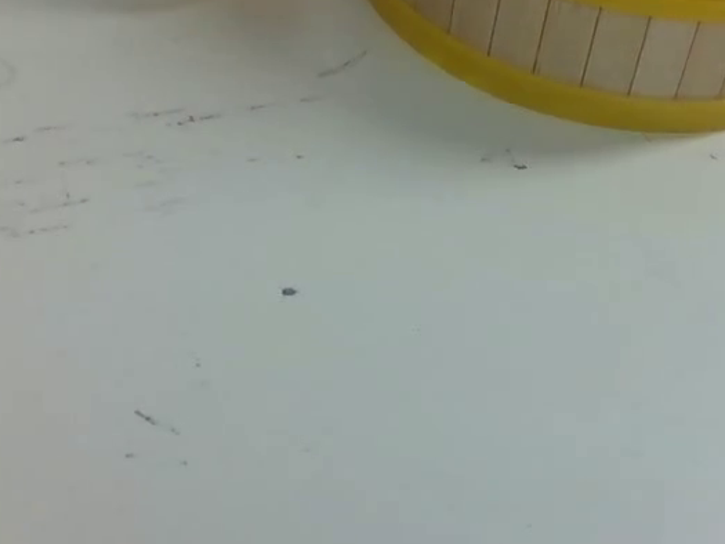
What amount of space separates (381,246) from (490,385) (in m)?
0.066

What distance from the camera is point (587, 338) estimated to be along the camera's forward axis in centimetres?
39.5

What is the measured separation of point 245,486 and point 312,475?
0.018 metres

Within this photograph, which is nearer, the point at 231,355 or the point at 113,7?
the point at 231,355

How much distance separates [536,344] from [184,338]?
10.8cm

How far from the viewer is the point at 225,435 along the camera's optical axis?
0.360 m

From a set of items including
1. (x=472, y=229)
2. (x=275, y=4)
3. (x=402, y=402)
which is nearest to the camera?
(x=402, y=402)

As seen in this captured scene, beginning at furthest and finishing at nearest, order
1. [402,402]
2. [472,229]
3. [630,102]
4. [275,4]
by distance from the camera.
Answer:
1. [275,4]
2. [630,102]
3. [472,229]
4. [402,402]

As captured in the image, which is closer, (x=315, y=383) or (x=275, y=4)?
(x=315, y=383)

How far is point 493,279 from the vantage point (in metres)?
0.409

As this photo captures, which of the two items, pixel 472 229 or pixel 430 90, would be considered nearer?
pixel 472 229

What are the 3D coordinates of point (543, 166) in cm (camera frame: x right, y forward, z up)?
(6.6, 45.1, 3.9)

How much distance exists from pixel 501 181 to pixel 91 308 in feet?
0.482

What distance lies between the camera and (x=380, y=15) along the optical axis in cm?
50.3

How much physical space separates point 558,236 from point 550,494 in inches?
4.20

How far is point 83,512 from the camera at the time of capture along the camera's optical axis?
34.1 cm

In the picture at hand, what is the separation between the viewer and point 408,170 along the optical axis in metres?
0.443

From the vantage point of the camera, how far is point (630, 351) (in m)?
0.392

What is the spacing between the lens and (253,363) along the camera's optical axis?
379mm

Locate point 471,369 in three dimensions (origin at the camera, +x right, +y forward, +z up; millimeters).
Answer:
(33, 383, -30)

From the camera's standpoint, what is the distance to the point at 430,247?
1.369 feet

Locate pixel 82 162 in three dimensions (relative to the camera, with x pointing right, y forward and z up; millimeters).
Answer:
(-91, 430, 36)

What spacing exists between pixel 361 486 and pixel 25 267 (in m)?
0.126
